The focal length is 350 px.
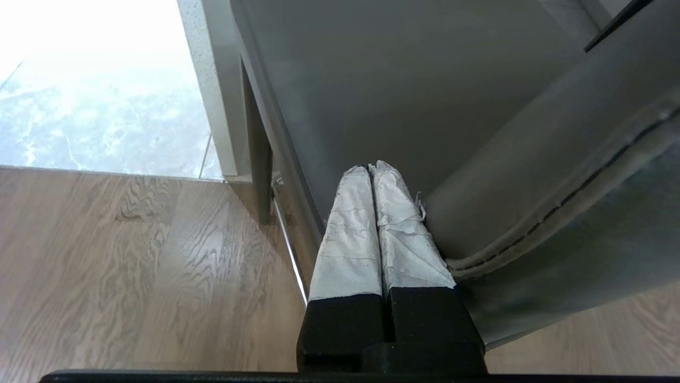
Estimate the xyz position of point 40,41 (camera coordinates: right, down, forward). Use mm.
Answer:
(-837, -429, 962)

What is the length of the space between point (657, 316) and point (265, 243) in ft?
3.330

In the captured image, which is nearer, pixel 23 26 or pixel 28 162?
pixel 28 162

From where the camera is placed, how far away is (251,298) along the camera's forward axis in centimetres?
75.8

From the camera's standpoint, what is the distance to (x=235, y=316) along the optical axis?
28.92 inches

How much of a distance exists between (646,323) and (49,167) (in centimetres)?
150.2

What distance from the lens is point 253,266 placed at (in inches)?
31.10

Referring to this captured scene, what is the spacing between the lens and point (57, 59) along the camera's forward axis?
3.101ft

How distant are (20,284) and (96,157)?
0.313 m

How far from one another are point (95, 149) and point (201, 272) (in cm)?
41.6

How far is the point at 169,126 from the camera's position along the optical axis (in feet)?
2.986

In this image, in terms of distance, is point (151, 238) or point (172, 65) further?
point (172, 65)

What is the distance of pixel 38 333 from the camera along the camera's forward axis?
2.140ft

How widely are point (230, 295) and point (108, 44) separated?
82.8 centimetres

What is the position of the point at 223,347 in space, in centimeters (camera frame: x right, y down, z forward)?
(-23.6, 30.6, 69.8)

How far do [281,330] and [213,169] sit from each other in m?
0.427

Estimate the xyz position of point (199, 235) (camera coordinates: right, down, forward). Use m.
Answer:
(-0.323, 0.092, 0.795)

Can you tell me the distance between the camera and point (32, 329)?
0.654m

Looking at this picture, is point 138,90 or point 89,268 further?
point 138,90

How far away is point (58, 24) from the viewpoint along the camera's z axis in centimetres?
100.2

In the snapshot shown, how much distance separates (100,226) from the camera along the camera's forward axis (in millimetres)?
762
